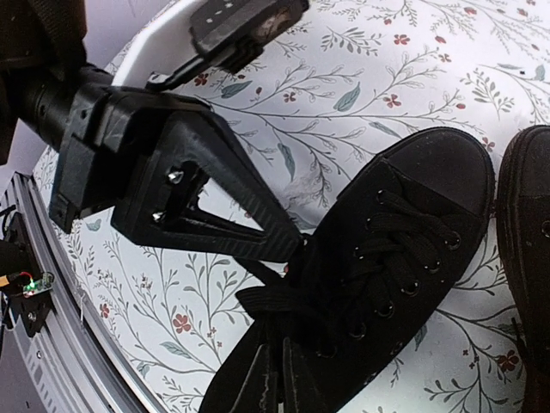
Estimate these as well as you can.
Q1. How far is point <169, 239> from me, looking through this camera in inches? Round it. Use a full sentence.
A1. The distance from the camera to point <169, 239> comes out to 5 in.

Q2. Could you work out the distance between point <125, 251> and point <178, 62> in inches? Round it. Use a full sentence.
A2. Point <178, 62> lies at a distance from point <125, 251> of about 7 in.

Q3. Which one is more in the foreground, point <125, 251> or point <398, 157>? Use a full sentence.
A3. Of the two, point <125, 251> and point <398, 157>, the one nearest the camera is point <398, 157>.

Q4. What's the camera's distance to point <73, 249> in inches? Round it. Use a full sentence.
A4. Relative to the camera, point <73, 249> sits at a depth of 11 in.

Q5. What's the depth to point <178, 62> in inches? Round it. Use a full sentence.
A5. Relative to the camera, point <178, 62> sits at a depth of 5 in.

Q6. Which sits closer to the camera, point <191, 85> or point <271, 207>, in this frame? Use a full sentence.
A6. In this photo, of point <191, 85> and point <271, 207>, the one closer to the camera is point <271, 207>.

